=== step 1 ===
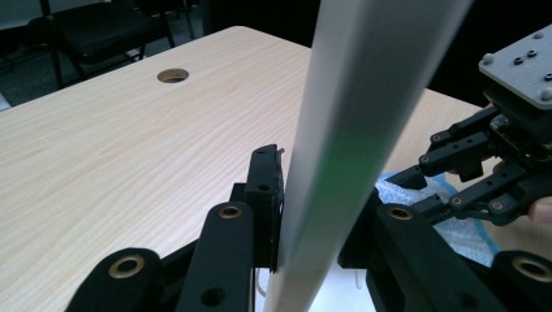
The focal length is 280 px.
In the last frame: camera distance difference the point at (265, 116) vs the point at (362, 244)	31 cm.
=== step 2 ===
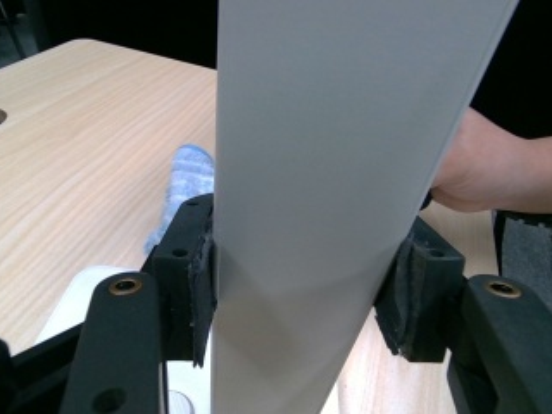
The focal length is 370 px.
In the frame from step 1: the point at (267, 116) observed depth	39 cm.
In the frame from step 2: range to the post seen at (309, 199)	8 cm.
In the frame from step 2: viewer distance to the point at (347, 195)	7 cm.
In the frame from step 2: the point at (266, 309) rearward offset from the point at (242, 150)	2 cm.
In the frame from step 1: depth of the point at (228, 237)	6 cm.
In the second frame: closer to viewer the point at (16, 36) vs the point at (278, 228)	The point at (278, 228).
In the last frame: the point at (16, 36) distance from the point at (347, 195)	237 cm.
